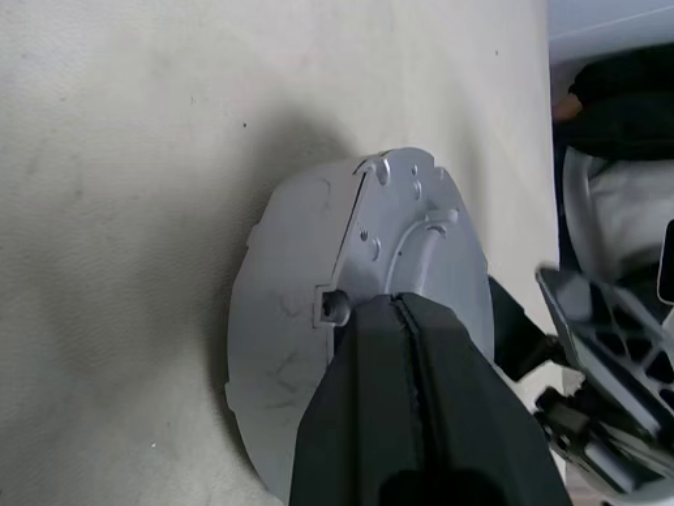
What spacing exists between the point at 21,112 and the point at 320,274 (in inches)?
2.32

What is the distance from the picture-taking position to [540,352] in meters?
0.206

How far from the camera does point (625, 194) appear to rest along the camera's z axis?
0.900 metres

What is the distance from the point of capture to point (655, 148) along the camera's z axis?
2.898 feet

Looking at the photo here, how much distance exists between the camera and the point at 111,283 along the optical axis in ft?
0.307

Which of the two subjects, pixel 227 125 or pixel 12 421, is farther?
pixel 227 125

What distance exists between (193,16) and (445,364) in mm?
96

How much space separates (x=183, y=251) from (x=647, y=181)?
0.978 metres

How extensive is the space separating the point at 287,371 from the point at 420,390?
1.65 inches

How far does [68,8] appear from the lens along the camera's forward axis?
0.090m

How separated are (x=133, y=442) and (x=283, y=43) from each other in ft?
0.364

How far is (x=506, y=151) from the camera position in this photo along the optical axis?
0.387m

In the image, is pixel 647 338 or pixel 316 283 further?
pixel 647 338

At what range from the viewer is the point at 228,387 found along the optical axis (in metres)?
0.112

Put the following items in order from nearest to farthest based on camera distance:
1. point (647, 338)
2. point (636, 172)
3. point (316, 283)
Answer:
point (316, 283), point (647, 338), point (636, 172)

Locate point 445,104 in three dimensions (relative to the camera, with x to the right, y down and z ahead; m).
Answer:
(0.057, -0.077, 0.270)

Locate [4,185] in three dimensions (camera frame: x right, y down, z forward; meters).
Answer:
(-0.051, -0.010, 0.078)

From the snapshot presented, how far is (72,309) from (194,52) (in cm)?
6.3

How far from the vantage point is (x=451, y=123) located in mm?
277

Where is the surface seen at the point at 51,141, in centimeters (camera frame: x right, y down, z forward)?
(-4.8, -1.9, 8.5)

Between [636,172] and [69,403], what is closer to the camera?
[69,403]

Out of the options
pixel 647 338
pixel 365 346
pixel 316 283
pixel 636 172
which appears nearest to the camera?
pixel 365 346

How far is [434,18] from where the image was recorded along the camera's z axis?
0.875 feet
